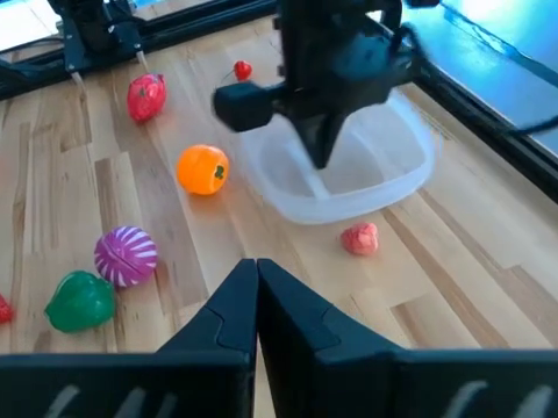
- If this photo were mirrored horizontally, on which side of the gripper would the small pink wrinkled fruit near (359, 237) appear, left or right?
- Left
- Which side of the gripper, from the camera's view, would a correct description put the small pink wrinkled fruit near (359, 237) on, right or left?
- Right
